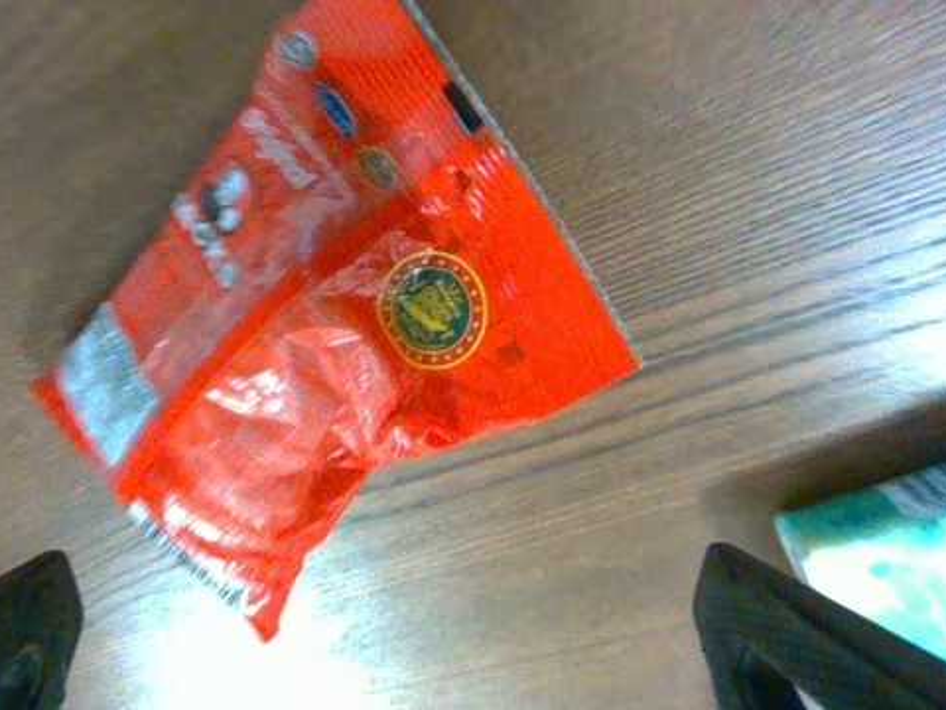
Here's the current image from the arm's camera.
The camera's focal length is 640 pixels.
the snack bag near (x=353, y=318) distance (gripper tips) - 66 mm.
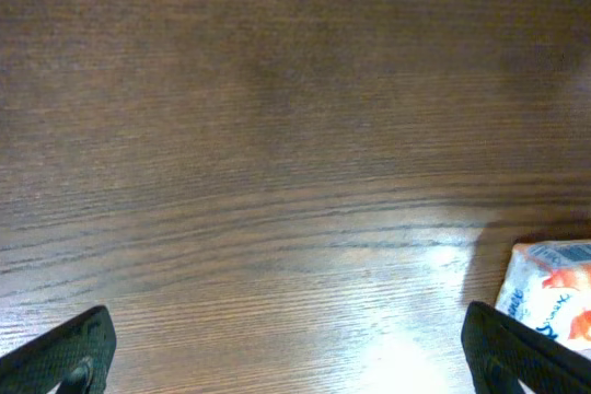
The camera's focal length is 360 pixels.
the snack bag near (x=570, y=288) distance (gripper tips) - 152 mm.
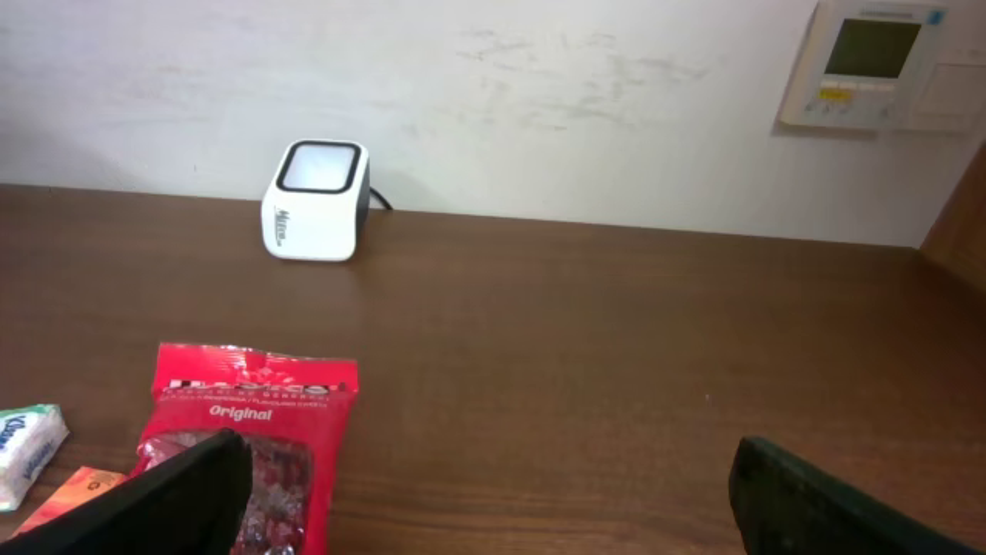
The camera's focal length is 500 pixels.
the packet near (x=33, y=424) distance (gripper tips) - 305 mm.
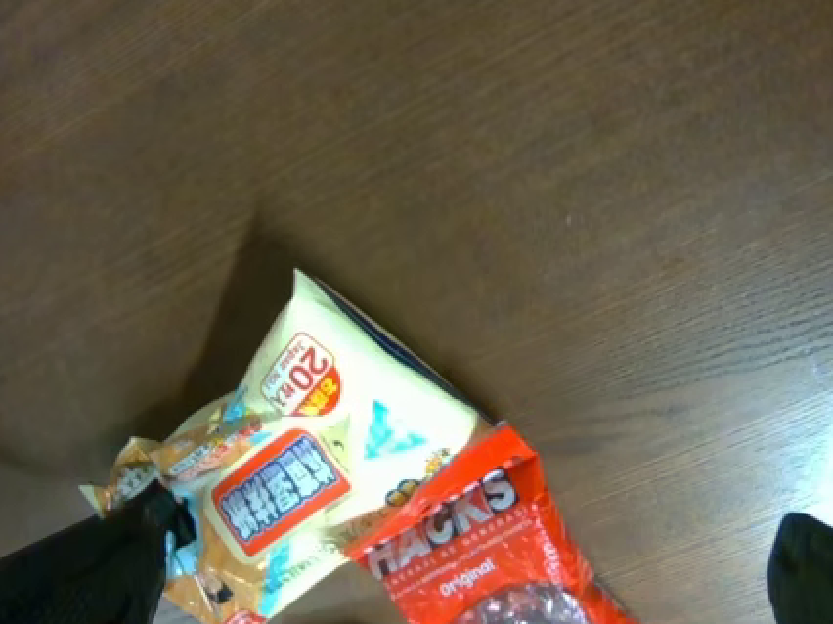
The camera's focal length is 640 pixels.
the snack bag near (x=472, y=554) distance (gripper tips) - 234 mm.
